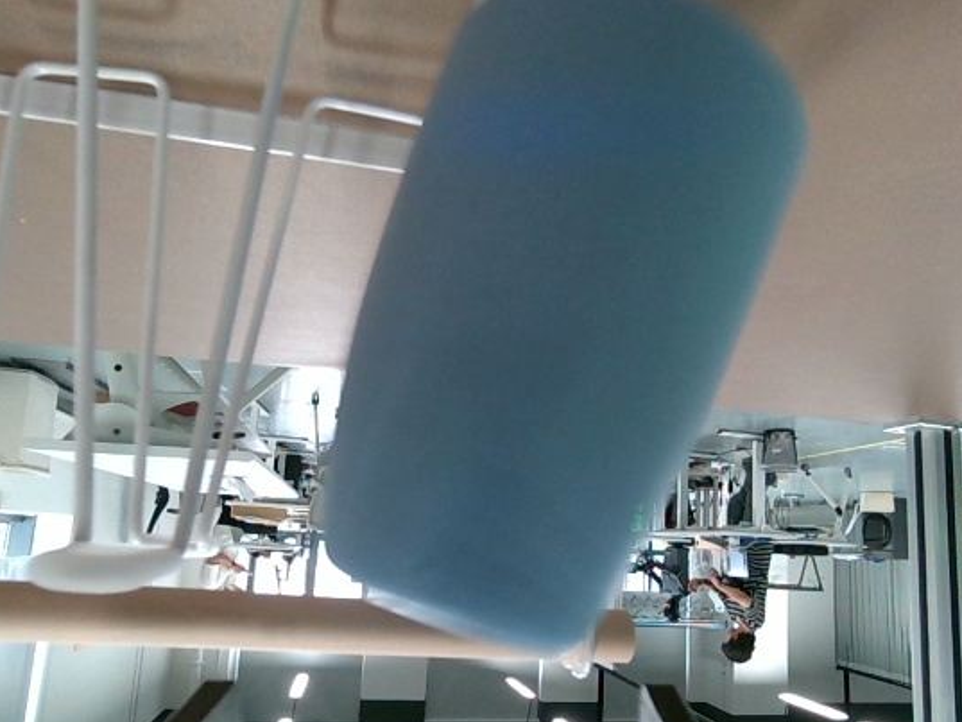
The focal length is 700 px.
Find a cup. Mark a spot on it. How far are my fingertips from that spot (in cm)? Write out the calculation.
Where the fingertips would meet: pixel (444, 696), depth ≈ 16.4 cm
Cup: pixel (561, 319), depth ≈ 13.2 cm
Ahead = object depth - fingertip depth = 13.2 - 16.4 = -3.2 cm
Right of the fingertips ≈ 2.4 cm
Down from the fingertips ≈ -8.4 cm
Distance = √(ahead² + right² + down²) = √((-3.2)² + 2.4² + (-8.4)²) = 9.3 cm
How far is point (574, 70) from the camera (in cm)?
13.4
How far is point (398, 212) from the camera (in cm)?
15.2
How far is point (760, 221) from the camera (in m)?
0.143
